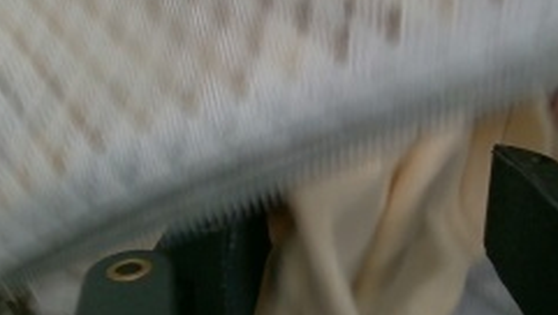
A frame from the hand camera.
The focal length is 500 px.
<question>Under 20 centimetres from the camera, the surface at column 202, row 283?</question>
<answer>yes</answer>
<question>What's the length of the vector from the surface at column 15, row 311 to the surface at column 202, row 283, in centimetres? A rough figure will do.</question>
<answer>around 4 centimetres</answer>
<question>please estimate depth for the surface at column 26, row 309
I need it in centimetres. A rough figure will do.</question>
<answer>around 10 centimetres</answer>
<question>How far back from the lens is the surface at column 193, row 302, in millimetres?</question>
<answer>around 81 millimetres</answer>
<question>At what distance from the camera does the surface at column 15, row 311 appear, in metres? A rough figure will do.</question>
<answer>around 0.10 metres</answer>
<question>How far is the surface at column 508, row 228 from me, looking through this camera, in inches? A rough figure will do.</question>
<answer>around 3 inches</answer>
